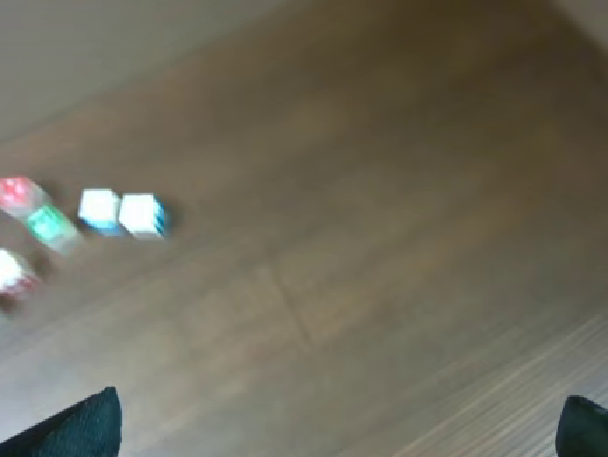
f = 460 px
How far ahead of the fingertips is the white cube at pixel (x=142, y=212), measured along the gripper's pointing direction? I need it in inches. Round it.
Answer: Approx. 14 inches.
In this wrist-cam shot, is the white cube at pixel (x=142, y=212) right of the fingers?
Answer: No.
